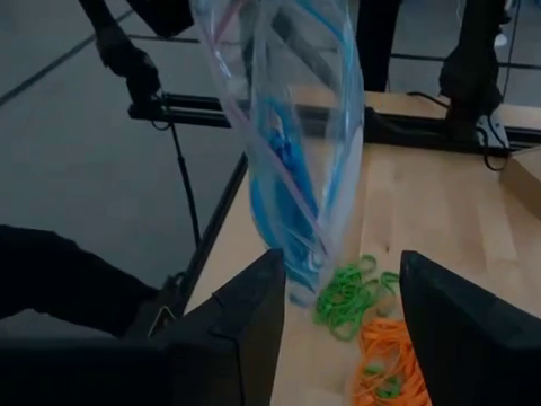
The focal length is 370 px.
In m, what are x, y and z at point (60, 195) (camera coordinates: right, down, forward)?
(-0.907, -0.032, 1.674)

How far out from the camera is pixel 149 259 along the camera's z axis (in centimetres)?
139.5

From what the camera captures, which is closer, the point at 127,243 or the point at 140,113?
the point at 140,113

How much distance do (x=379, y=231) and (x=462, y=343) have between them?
1.556 ft

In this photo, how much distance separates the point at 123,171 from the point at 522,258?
1.661 m

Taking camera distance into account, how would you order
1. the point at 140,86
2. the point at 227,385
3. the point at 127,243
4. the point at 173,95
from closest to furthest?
the point at 227,385 < the point at 140,86 < the point at 173,95 < the point at 127,243

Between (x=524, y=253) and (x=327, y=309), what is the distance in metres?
0.290

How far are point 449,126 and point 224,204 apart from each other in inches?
16.34

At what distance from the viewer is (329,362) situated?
1.314ft

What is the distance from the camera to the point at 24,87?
2395 millimetres

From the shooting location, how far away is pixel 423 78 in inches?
89.10

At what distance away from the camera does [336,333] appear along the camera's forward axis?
423mm

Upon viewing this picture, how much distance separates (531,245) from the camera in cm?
48.2

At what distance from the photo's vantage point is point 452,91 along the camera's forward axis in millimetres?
571

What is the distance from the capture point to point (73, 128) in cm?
204.9

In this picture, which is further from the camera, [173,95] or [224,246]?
[173,95]

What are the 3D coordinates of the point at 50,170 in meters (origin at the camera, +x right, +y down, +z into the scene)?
(-1.024, -0.150, 1.805)
